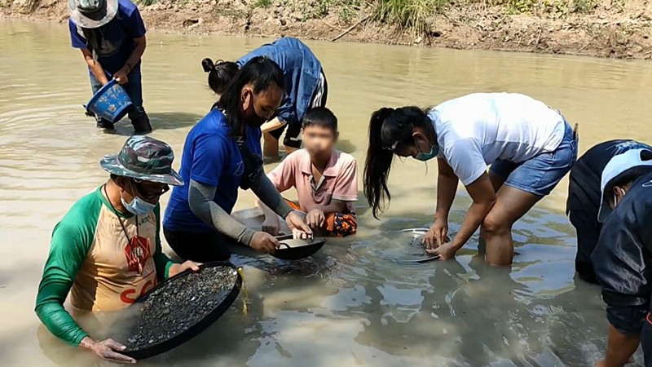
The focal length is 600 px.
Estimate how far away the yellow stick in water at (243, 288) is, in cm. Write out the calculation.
Opposite edges: (241, 266), (246, 314)
True span: about 24.5 cm
Span in pixels = sqrt((246 - 241)^2 + (314 - 266)^2) = 48 px
Depth = focal length * true span / span in pixels = 600 * 24.5 / 48 = 306.2 cm
